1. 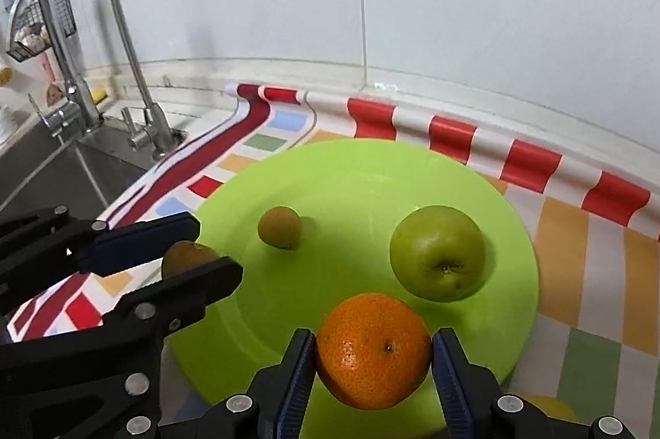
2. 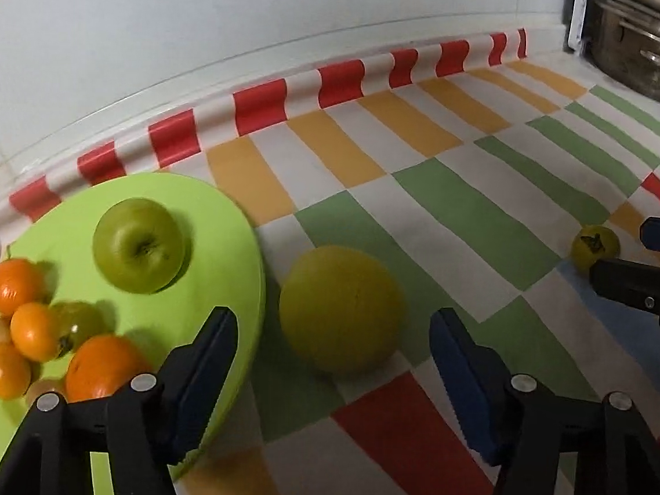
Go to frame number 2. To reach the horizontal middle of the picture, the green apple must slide right.
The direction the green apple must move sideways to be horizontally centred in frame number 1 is left.
